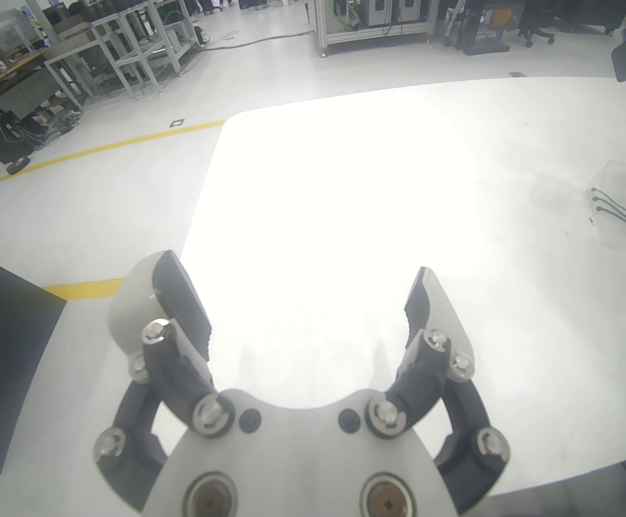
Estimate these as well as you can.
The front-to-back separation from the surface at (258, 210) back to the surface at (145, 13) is 7.5 feet.
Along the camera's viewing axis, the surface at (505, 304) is 0.7 feet out.
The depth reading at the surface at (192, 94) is 7.8 feet.
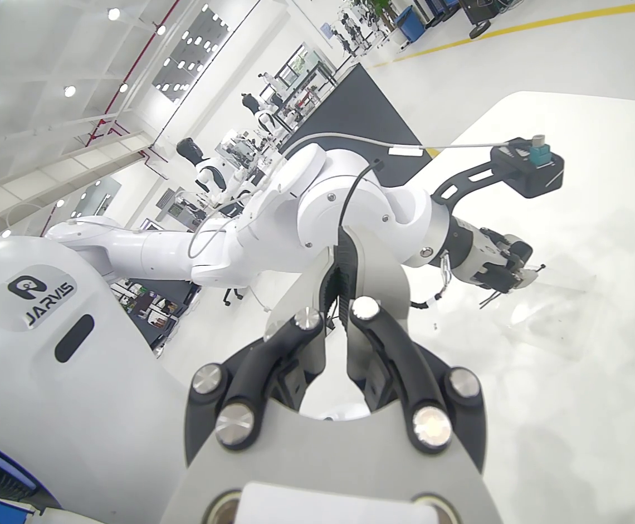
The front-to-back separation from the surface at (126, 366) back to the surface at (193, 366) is 8.2 feet.
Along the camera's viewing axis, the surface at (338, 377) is 1.7 feet out.
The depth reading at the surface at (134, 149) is 18.4 feet.
